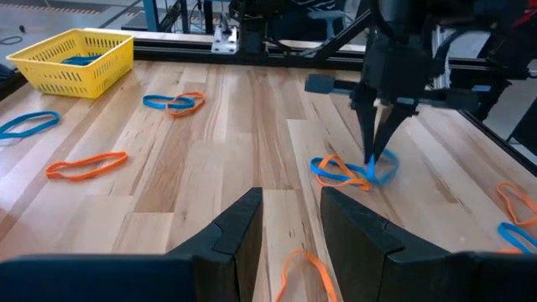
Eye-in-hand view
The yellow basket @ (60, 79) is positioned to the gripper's left.
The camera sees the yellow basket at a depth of 38.1 cm.
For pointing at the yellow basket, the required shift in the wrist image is up.
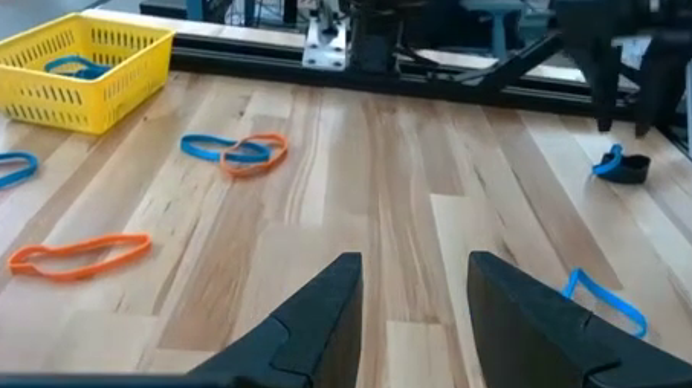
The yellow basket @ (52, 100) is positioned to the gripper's left.
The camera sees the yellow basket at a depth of 40.5 cm.
